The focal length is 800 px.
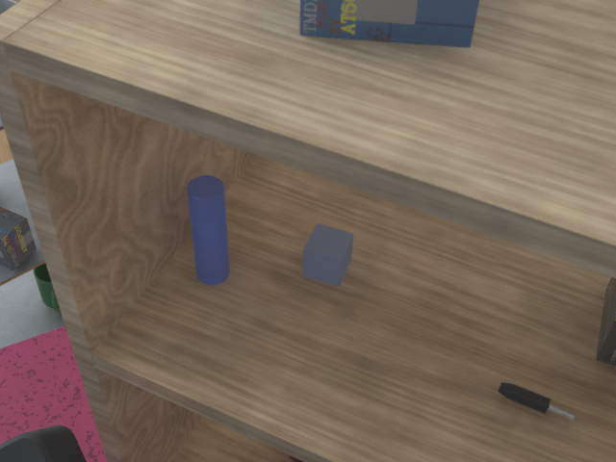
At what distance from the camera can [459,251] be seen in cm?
62.6

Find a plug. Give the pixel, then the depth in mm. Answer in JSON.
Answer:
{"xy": [531, 399], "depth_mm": 521}

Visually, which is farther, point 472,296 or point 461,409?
point 472,296

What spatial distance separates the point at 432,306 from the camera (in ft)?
1.924

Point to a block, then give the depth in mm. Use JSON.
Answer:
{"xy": [327, 254], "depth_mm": 580}

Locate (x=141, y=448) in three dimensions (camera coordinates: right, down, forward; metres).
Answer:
(-0.141, 0.184, 0.685)

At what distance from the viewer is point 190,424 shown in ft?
2.536

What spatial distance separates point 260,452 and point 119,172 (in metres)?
0.370

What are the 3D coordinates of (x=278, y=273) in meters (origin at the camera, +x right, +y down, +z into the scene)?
(-0.022, 0.032, 0.605)

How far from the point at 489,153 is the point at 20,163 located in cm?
25.2

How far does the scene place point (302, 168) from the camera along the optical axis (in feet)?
1.119

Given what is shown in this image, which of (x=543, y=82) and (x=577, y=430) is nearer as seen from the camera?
(x=543, y=82)

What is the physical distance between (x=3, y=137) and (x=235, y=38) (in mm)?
2003

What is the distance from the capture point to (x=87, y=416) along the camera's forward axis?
81.2 centimetres

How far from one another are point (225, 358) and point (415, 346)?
13.2 cm

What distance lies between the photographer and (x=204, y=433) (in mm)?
784

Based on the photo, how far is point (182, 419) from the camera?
0.749 meters

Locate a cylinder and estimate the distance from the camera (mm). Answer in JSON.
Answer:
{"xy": [209, 228], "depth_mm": 552}

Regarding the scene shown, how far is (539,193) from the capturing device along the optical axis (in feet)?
1.023

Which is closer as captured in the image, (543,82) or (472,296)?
(543,82)
